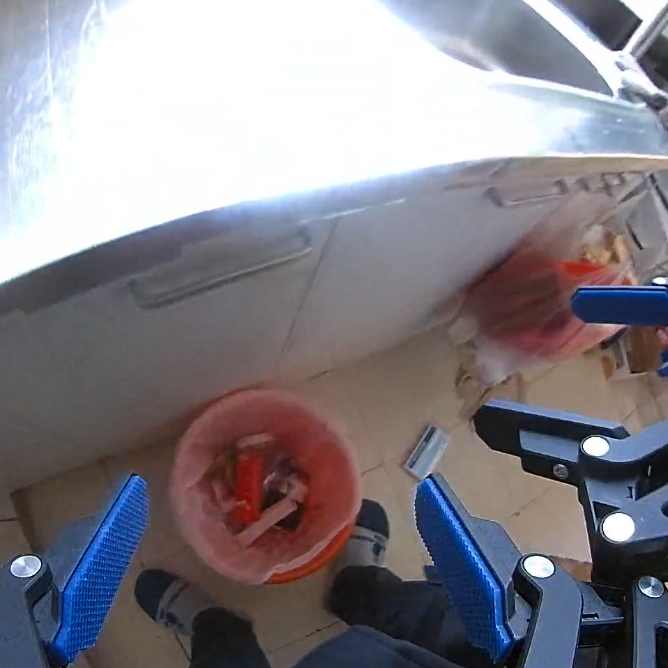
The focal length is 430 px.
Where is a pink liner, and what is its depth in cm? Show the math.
Location: (190, 476)
Endpoints: (188, 428), (338, 552)
Apparent size = √((338 − 188)² + (552 − 428)²) = 195 px
Actual size ≈ 30.9 cm
Depth = focal length × actual size ÷ apparent size = 430 × 30.9 ÷ 195 = 68.1 cm
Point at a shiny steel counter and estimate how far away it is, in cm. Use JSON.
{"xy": [217, 93], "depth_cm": 21.0}
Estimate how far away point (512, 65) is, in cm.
52.2
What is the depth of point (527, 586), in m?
0.067
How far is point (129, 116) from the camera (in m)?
0.197
